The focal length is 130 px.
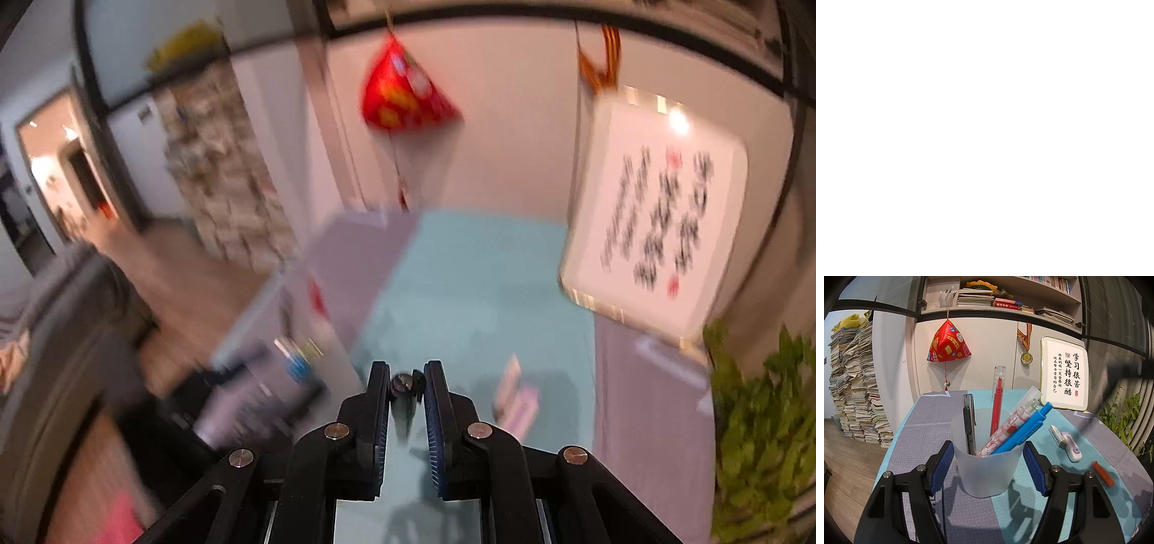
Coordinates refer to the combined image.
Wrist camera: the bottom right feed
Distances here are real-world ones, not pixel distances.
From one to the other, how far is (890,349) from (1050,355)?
677 millimetres

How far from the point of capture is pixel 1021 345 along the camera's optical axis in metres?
0.57

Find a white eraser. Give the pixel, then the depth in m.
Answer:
[1057, 436], 0.227 m

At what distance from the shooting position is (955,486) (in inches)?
5.66

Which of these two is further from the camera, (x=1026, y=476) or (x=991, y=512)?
(x=1026, y=476)

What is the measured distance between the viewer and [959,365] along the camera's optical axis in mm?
582

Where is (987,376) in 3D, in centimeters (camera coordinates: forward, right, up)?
(63.4, -1.1, 17.7)

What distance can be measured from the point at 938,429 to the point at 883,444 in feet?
3.08

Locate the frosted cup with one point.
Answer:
(987, 455)

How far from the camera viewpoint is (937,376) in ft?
1.93

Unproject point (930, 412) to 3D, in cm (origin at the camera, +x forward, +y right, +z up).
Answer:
(30.1, -15.3, -0.5)

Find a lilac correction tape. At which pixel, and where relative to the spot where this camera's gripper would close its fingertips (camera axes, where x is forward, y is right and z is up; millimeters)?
[1071,446], offset (66, 156, -33)

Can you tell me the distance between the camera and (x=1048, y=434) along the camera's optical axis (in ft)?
0.82

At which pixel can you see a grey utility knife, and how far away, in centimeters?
[969, 424], 11.6 centimeters

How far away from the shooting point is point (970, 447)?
11.9 centimetres

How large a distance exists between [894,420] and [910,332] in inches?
19.79

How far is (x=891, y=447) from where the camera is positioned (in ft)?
0.59

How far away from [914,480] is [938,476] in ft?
0.06

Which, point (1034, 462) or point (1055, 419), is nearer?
point (1034, 462)

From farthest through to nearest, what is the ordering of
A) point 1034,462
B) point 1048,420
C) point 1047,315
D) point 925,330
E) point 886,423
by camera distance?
point 886,423 → point 1047,315 → point 925,330 → point 1048,420 → point 1034,462

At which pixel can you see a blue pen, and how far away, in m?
(1022, 433), 0.095 m

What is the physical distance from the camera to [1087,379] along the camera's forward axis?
0.34 metres

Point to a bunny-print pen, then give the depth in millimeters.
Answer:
(1009,424), 101 millimeters
